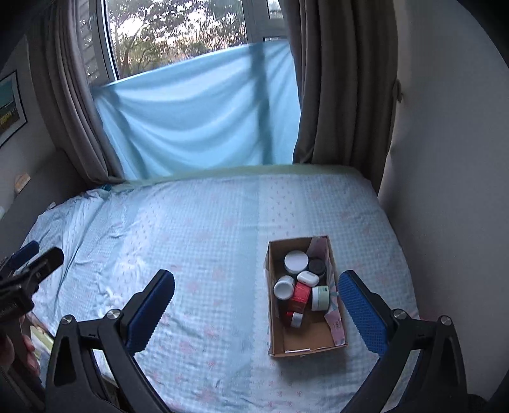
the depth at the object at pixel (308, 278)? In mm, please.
501
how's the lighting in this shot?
Dim room, daylight from the window
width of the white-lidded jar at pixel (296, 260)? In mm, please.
70
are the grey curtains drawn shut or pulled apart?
They're pulled apart, one on each side of the window.
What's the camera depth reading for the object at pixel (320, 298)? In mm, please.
456
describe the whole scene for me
A bed with a pale blue patterned cover sits below a window, with grey curtains either side and a light blue cloth hung over the lower part of the glass. A cardboard box of small containers, mostly white with some red and dark ones, is on the bed. Black gripper jaws with blue pads come in from the bottom left and right.
